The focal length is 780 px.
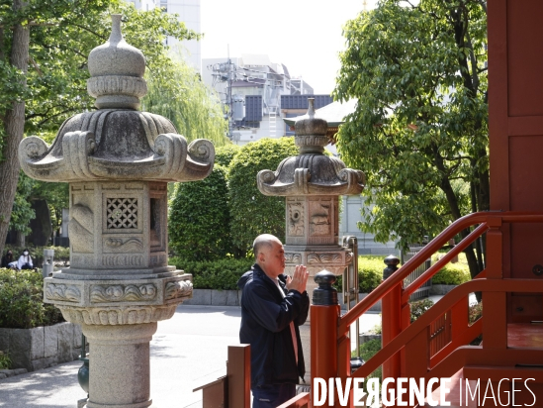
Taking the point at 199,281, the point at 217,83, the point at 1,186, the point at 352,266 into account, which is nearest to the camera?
the point at 352,266

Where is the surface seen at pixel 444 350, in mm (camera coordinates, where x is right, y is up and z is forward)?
(1330, -1121, 5968)

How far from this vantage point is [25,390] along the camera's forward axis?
11.0 meters

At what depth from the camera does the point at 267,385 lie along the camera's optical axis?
17.0ft

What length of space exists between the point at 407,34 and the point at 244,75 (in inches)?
2142

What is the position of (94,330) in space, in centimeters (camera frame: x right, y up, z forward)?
(-128, -91, 562)

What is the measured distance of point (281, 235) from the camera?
22187 mm

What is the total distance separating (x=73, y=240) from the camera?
18.7 feet

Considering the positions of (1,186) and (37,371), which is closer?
(37,371)

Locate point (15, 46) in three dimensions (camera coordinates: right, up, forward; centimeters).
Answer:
(-478, 294, 1451)

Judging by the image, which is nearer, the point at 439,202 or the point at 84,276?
the point at 84,276

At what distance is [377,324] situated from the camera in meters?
15.7

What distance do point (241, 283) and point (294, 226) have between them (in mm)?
4787

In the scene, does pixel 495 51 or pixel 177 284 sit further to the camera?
pixel 177 284

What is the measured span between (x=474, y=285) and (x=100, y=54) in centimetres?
336

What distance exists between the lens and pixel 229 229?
2263 cm

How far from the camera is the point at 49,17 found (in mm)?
13395

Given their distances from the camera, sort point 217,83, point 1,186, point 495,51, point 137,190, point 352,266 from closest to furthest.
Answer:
point 495,51
point 137,190
point 352,266
point 1,186
point 217,83

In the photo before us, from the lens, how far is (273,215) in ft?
71.5

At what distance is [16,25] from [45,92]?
5.47 ft

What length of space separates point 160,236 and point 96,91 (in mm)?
1188

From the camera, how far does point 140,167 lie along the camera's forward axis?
5472 mm

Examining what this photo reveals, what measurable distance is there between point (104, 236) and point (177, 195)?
17.1 meters
